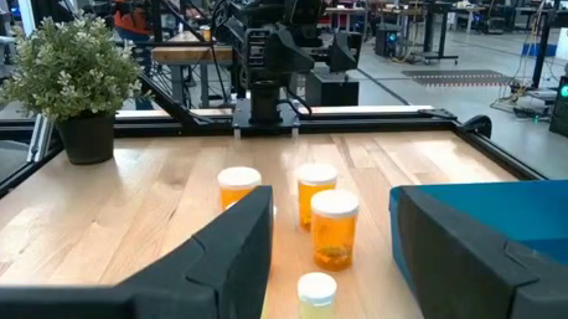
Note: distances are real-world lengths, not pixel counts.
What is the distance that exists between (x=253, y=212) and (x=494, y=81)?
4.339 meters

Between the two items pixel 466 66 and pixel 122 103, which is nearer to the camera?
pixel 122 103

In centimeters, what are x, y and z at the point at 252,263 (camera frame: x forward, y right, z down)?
(8.1, -0.6, 2.1)

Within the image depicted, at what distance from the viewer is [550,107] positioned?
3044 mm

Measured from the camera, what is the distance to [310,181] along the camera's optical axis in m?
0.430

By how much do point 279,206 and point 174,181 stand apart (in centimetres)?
16.6

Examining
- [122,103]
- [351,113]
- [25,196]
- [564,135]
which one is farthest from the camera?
[564,135]

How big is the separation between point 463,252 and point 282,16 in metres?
0.596

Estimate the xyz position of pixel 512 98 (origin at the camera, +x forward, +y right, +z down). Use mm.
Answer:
(3336, 1953, -519)

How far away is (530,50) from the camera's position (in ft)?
12.847

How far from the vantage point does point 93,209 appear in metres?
0.511

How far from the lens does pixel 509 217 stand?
42.4cm

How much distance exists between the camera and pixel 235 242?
7.5 cm

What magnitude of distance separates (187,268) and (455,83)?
13.898ft

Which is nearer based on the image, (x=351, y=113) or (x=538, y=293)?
(x=538, y=293)

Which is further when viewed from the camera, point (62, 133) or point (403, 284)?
point (62, 133)

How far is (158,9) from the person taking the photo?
6.342 ft

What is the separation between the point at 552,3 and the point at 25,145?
3.640 m

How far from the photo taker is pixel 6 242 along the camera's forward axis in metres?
0.444

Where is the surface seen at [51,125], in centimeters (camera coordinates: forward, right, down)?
(67.5, -38.2, -5.6)

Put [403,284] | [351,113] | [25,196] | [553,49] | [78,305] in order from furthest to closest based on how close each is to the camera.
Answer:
[553,49] → [351,113] → [25,196] → [403,284] → [78,305]

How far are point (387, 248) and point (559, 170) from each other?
2349 millimetres

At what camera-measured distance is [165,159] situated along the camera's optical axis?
0.662 metres
